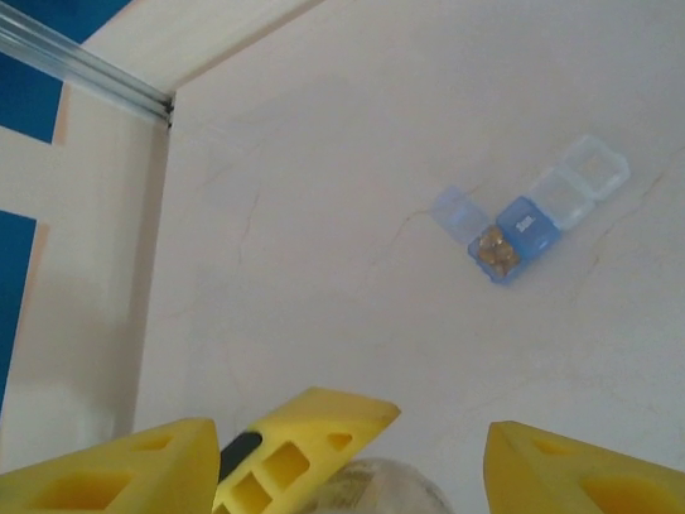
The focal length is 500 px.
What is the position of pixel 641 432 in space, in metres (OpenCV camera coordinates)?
(0.179, 0.105, 0.290)

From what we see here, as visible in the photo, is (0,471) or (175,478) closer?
(175,478)

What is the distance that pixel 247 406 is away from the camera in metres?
0.50

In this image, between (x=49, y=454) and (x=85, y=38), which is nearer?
(x=49, y=454)

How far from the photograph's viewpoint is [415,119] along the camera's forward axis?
45.5 centimetres

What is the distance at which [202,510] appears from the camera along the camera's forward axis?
0.09 meters

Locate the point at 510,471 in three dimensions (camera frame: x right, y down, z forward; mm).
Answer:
(28, 36, 81)

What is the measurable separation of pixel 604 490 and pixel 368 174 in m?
0.42

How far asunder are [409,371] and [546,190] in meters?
0.17

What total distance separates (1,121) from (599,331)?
2.324 feet

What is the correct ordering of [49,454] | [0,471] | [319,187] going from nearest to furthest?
[319,187]
[0,471]
[49,454]

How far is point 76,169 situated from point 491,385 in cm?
62.6

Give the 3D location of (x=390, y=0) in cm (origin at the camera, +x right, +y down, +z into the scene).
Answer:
(4.9, -26.2, 51.0)

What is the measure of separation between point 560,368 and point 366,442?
24.5 centimetres

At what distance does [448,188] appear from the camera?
415 mm

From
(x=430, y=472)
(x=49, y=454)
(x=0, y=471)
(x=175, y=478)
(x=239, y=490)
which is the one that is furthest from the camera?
(x=49, y=454)

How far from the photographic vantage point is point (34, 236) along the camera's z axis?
63.6 cm

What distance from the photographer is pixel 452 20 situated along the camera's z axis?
454 millimetres

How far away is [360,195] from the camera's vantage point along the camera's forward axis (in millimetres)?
475

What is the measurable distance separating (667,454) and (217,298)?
449mm

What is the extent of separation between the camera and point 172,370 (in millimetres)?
596

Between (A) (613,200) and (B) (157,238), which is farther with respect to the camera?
(B) (157,238)

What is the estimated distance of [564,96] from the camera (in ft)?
1.22
